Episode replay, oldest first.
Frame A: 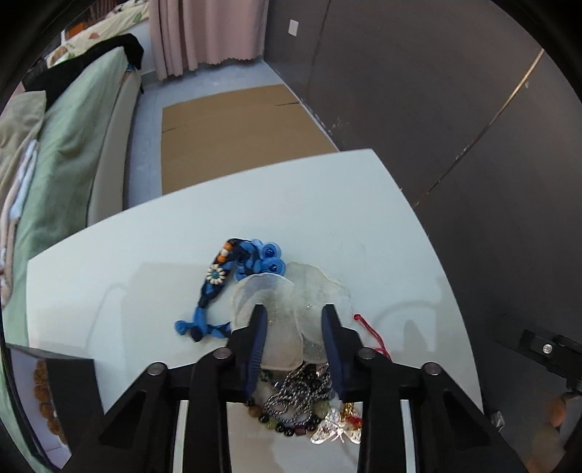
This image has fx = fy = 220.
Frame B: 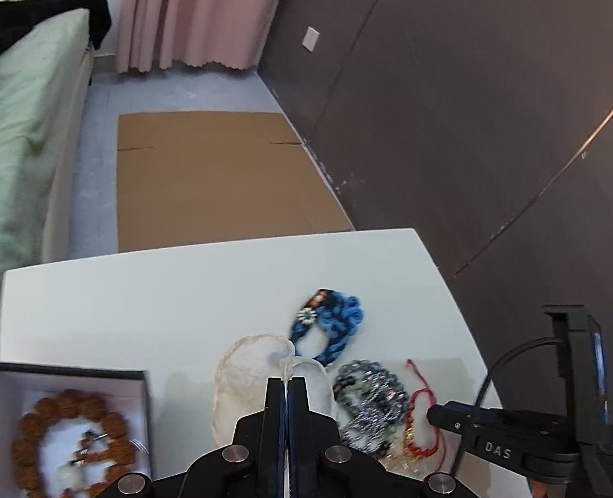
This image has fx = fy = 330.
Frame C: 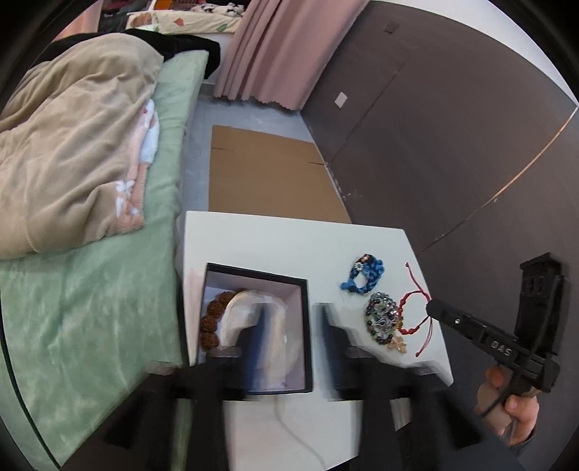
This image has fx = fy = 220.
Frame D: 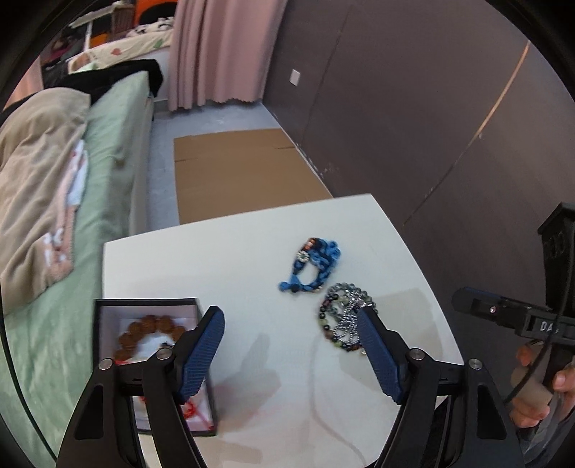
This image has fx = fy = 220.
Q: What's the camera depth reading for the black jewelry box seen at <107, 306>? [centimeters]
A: 14.8 centimeters.
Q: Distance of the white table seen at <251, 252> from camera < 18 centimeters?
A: Nope.
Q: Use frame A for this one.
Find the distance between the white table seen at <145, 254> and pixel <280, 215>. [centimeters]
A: 11.7 centimeters.
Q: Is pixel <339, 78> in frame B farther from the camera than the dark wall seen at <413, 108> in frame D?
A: Yep.
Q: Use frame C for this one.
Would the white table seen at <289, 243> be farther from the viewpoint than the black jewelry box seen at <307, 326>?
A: Yep.
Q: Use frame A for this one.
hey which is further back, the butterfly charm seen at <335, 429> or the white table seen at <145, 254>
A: The white table.
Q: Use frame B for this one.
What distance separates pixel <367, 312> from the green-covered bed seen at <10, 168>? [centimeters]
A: 45.1 centimeters.
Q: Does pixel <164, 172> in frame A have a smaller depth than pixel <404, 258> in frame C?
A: Nope.
